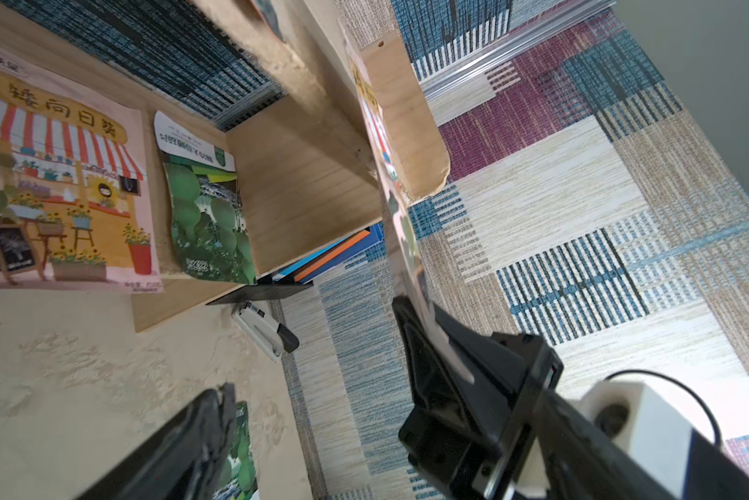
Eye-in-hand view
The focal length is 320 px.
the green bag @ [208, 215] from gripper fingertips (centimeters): 32
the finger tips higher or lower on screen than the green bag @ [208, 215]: lower
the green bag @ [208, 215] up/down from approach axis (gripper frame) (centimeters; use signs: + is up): -6
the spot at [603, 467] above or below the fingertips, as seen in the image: below
